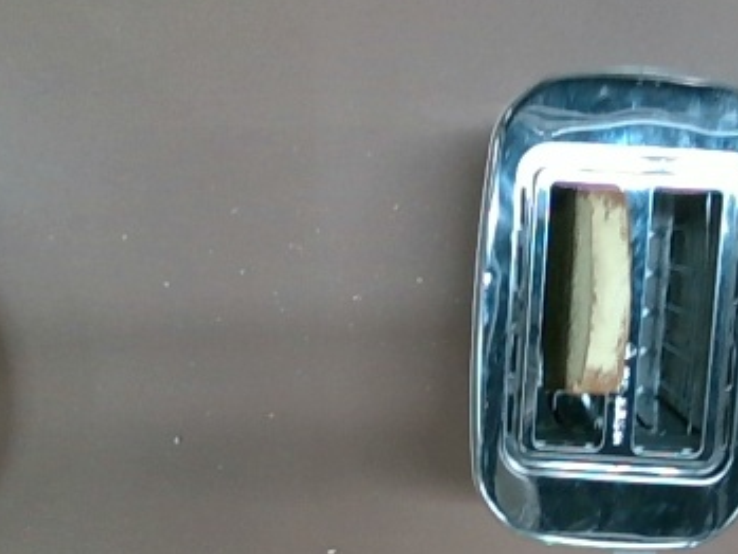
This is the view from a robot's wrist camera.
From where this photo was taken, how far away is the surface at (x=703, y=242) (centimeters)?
41.6 centimeters
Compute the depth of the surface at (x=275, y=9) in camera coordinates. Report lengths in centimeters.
60.3 centimeters
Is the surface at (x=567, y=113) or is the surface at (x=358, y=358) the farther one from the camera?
The surface at (x=358, y=358)
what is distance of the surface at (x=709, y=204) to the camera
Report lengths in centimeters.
40.6 centimeters
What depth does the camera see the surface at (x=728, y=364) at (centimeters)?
40.3 centimeters
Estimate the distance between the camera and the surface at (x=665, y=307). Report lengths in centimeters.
44.7 centimeters
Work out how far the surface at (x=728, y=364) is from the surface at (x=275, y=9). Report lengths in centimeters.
39.7 centimeters
